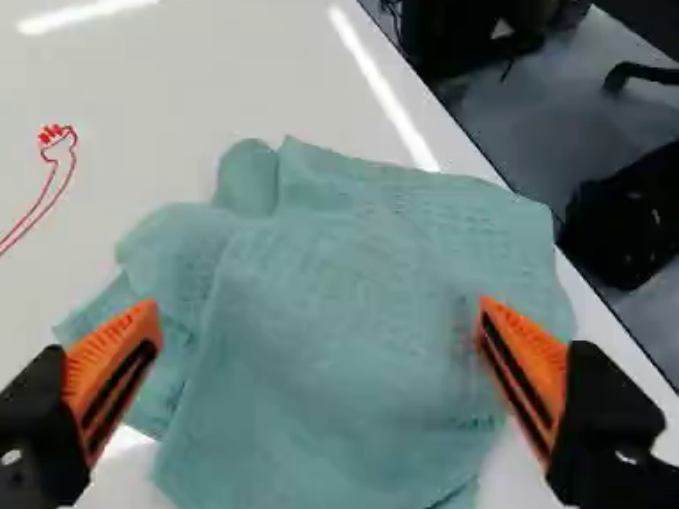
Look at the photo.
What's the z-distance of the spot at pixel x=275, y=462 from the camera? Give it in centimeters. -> The spot at pixel x=275, y=462 sits about 17.8 cm away.
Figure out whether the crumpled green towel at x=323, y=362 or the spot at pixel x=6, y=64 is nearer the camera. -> The crumpled green towel at x=323, y=362 is closer to the camera.
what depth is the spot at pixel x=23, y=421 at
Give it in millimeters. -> About 108 mm from the camera.
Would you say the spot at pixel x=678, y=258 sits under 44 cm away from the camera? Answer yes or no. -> No
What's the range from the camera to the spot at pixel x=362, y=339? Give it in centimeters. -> Approximately 17.3 cm.
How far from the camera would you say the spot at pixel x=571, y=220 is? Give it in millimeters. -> 1045 mm, roughly.
